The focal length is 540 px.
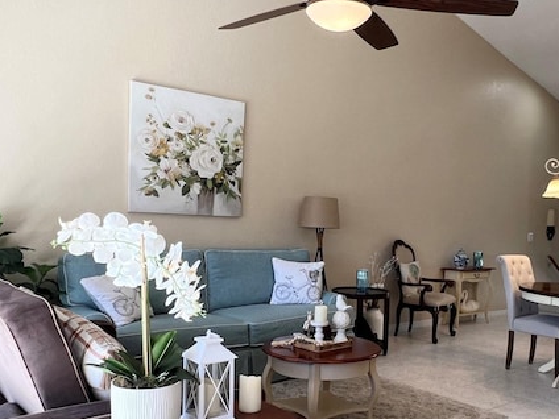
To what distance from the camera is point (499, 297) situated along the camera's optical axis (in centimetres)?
712

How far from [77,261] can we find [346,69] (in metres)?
3.21

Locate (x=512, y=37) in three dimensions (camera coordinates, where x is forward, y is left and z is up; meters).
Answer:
(6.58, -2.85, 2.11)

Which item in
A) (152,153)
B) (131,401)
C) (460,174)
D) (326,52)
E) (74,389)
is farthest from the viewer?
(460,174)

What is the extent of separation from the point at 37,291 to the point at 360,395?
2.36m

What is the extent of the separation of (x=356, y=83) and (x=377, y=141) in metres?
0.65

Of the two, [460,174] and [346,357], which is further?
[460,174]

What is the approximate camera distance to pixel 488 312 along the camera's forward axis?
6918 millimetres

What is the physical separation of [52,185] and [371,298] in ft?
9.01

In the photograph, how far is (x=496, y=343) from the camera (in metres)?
5.52

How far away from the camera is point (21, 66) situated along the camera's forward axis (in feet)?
13.1

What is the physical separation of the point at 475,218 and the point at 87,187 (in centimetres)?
471

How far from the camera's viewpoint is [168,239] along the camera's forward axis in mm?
4647

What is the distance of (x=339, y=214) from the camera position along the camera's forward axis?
219 inches

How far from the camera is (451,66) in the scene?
6.46 meters

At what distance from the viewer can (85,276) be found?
12.9 ft

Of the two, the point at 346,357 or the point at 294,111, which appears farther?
the point at 294,111

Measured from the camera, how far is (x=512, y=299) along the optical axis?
4450 mm

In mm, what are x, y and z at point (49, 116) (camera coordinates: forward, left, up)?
(4108, 1613, 647)

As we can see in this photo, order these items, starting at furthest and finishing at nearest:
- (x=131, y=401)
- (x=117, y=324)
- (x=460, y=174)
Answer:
1. (x=460, y=174)
2. (x=117, y=324)
3. (x=131, y=401)

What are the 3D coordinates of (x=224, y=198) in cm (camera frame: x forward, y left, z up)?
(484, 47, 9)

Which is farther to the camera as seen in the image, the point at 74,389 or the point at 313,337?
the point at 313,337

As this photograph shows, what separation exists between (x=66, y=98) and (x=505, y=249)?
5.68 m
